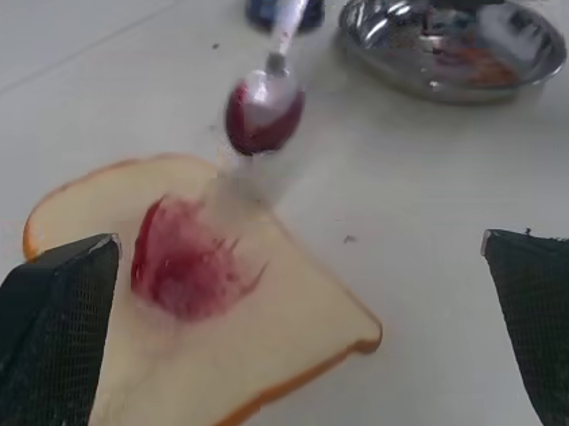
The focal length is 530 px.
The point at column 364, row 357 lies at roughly 20 centimeters from the camera.
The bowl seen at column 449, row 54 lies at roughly 36 centimeters from the camera.
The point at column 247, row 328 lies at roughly 20 centimeters from the camera.
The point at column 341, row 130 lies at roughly 30 centimeters from the camera.
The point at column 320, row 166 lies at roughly 28 centimeters from the camera.
